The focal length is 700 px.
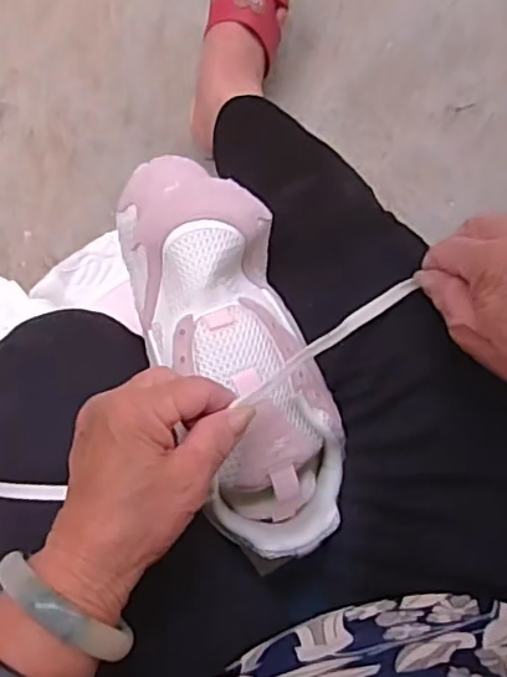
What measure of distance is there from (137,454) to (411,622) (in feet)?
0.555

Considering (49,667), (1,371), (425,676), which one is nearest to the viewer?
(49,667)

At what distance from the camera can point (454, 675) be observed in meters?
0.310

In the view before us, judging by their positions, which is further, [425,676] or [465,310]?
[465,310]

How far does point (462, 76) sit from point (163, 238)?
57.2 cm

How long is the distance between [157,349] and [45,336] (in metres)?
0.072

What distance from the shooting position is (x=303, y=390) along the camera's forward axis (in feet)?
1.368

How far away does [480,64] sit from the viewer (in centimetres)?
84.2

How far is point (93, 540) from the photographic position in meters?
0.285

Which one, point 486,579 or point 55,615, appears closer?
point 55,615

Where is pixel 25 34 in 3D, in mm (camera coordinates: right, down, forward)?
(-273, -362, 839)

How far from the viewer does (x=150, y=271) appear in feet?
1.419

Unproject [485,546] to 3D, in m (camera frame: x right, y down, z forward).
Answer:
(0.126, 0.114, 0.381)

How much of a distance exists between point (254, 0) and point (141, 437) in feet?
1.872

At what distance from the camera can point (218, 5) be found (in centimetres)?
72.8

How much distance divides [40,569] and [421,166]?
0.678m

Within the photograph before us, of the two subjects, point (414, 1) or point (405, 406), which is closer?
point (405, 406)

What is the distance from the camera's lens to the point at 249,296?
0.434 metres

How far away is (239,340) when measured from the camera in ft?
1.348

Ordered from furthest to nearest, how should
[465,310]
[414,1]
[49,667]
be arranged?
[414,1]
[465,310]
[49,667]

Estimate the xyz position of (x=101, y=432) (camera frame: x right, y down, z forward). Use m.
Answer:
(-0.068, 0.042, 0.310)

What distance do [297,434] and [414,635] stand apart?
0.126 meters

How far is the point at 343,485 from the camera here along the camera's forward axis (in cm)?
44.0
